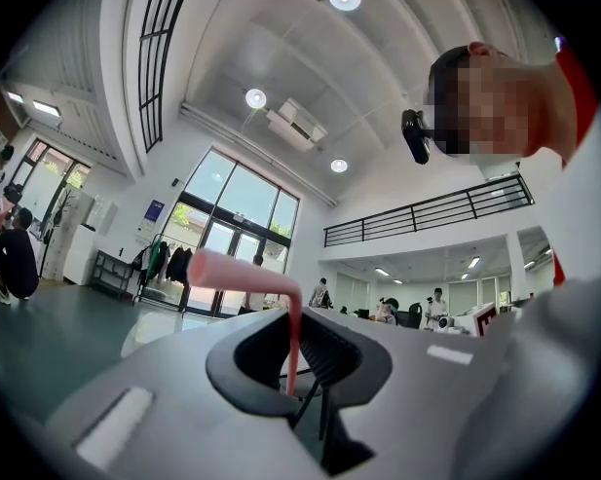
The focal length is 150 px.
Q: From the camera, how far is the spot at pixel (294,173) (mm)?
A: 4553 mm
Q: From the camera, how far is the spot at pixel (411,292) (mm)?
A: 5664 mm
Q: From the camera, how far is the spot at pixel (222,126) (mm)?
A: 3038 mm
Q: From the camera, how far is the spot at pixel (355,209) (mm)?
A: 4908 mm
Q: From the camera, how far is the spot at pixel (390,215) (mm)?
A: 3911 mm
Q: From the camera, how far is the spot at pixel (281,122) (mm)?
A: 3289 mm
